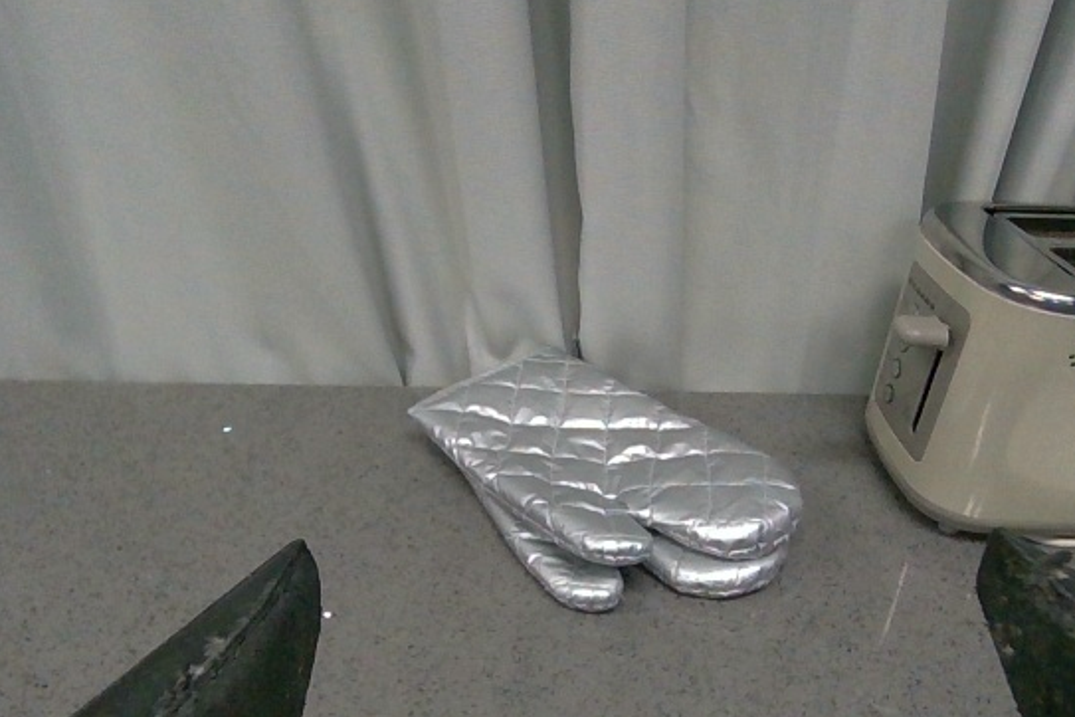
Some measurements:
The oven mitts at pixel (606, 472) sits 54.5 centimeters from the camera.
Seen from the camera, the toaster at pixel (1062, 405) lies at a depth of 46.4 centimeters.
